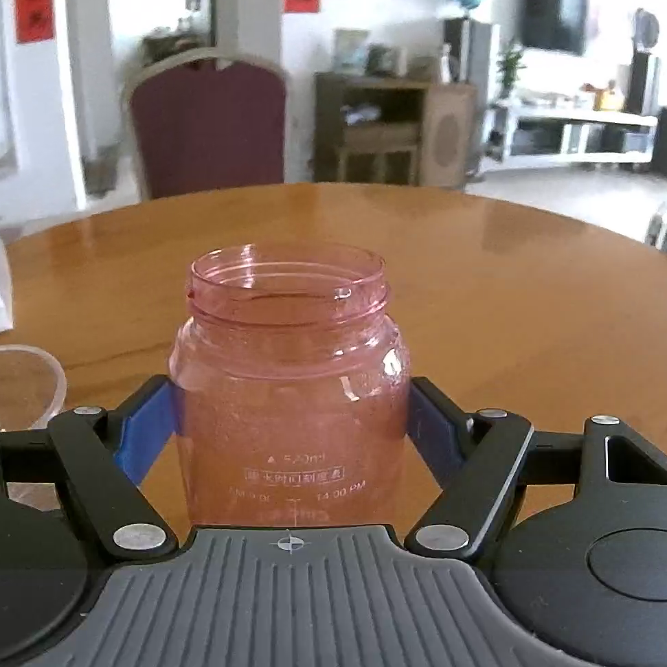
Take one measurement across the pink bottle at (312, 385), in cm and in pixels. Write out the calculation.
Real size ≈ 5.3 cm
Edge pixels: (178, 387), (409, 384)
Apparent size = √((409 − 178)² + (387 − 384)²) = 231 px
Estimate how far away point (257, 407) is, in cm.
10.6
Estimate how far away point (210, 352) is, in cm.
10.8
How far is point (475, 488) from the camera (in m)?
0.071
